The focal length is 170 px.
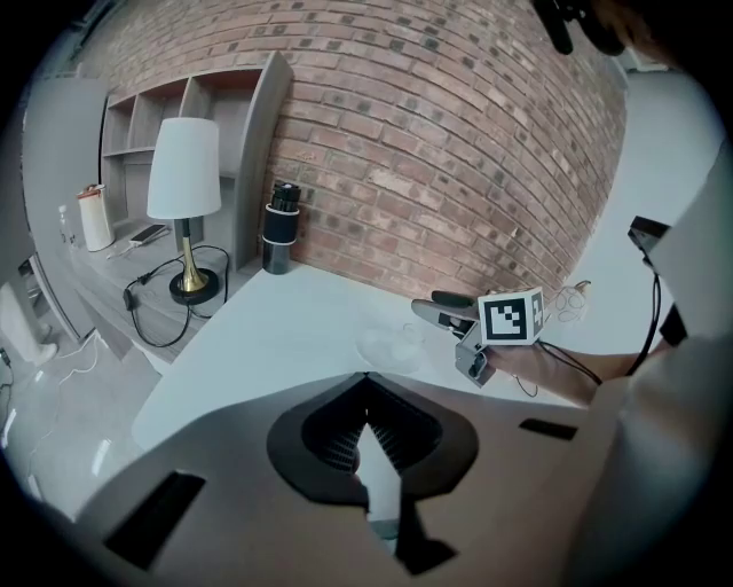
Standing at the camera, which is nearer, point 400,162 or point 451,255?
point 400,162

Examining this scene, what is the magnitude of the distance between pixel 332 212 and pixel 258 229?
0.269 metres

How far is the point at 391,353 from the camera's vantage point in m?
0.398

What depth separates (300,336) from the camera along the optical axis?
353 millimetres

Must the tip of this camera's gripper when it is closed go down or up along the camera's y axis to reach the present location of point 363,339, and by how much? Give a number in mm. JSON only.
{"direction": "down", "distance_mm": 63}

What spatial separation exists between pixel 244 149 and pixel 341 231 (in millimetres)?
350

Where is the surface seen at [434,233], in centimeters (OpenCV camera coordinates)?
(22.7, -18.8, 52.5)

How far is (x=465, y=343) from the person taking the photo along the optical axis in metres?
0.224

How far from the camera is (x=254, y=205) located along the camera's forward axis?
0.447 metres

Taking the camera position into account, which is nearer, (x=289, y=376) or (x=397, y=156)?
(x=289, y=376)

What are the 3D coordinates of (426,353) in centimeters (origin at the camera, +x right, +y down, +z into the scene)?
(16.9, 17.2, 44.3)

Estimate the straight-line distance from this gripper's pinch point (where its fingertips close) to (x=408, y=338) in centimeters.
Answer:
38.4

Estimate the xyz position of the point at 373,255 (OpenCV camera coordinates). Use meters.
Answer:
(0.030, -0.121, 0.573)

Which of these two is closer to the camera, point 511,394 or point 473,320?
point 473,320

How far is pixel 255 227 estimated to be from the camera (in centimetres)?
50.1

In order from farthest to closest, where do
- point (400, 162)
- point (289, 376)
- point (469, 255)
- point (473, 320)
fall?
point (469, 255), point (400, 162), point (289, 376), point (473, 320)

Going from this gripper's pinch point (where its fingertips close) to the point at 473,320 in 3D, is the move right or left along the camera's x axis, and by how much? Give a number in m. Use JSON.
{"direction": "right", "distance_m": 0.139}

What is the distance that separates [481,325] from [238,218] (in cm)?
57.7

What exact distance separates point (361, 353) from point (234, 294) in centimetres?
36.0

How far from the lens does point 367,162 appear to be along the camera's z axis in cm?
42.1

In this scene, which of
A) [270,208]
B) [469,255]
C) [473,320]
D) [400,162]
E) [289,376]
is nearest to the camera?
[473,320]

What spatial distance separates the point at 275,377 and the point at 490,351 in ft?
1.163

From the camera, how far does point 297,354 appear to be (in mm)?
315

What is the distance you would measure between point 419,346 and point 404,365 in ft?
0.341

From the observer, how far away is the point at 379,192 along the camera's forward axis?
1.529 feet

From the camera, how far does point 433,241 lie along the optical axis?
54.1cm

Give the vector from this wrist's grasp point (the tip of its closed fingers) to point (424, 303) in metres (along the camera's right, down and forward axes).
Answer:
(0.091, -0.033, 0.170)
